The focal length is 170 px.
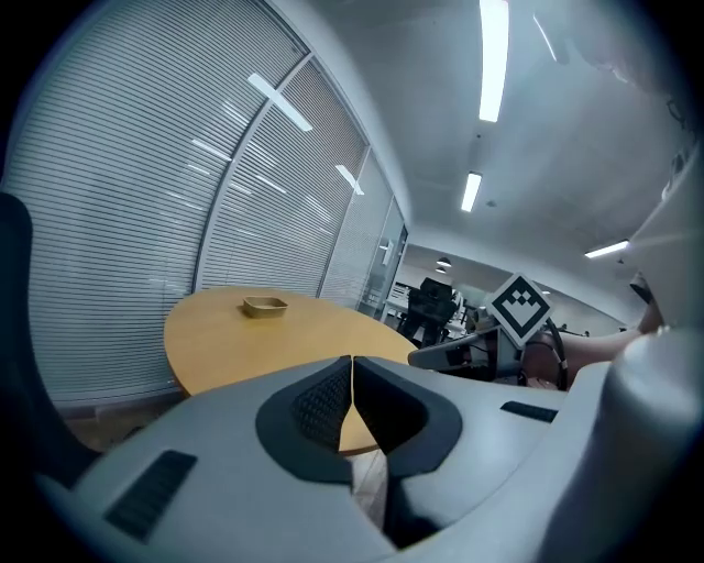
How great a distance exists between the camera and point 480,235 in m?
4.129

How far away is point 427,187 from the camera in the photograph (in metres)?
3.428

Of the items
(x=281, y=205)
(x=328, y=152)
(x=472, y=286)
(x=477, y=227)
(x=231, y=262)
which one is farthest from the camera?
(x=472, y=286)

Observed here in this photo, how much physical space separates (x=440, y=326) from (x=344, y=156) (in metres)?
2.190

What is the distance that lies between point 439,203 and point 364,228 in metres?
2.848

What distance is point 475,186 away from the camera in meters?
2.378

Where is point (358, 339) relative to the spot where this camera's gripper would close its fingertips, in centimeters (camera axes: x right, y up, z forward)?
(1.3, -20.6, 59.6)

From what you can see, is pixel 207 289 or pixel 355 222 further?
pixel 355 222

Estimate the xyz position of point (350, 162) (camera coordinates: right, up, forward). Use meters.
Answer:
(-0.033, 1.306, 1.599)

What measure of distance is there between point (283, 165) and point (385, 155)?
6.570ft

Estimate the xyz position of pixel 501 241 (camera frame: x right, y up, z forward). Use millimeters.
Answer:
(4356, 1159, 3877)

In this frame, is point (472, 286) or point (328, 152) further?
point (472, 286)

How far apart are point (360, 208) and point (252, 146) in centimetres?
152.1

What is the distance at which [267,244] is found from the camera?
3.644 feet

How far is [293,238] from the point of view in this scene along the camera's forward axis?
130.1 centimetres

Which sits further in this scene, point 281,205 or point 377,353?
point 281,205

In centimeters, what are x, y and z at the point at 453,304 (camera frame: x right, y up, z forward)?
(113.6, -26.7, 170.4)

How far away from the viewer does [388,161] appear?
7.904ft

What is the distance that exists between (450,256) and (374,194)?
11.817ft

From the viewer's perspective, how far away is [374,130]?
177.6 centimetres

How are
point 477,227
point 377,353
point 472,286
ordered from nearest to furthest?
point 377,353, point 477,227, point 472,286

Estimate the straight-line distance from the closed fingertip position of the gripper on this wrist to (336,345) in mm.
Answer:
517

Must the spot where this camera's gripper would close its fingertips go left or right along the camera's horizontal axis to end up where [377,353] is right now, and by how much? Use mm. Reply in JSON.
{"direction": "right", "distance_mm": 88}

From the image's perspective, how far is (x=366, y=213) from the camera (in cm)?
228.1

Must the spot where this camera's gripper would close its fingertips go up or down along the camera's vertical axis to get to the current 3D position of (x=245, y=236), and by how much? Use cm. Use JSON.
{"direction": "up", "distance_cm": 33.4}

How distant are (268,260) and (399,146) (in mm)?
3043

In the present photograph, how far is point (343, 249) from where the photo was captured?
2044 millimetres
